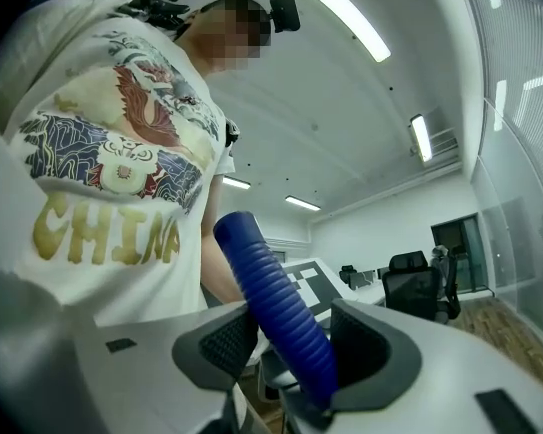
Input: Relative to the surface at (278, 91), how far back does the surface at (276, 226) sit? In m, please.
Output: 3.21
Input: What's the camera's distance to the surface at (237, 102)? In m, please.
Output: 2.36
Input: depth of the surface at (288, 178)
In m, please.
Output: 4.47
Input: What's the camera's distance to the surface at (303, 193)? In m, please.
Output: 5.22
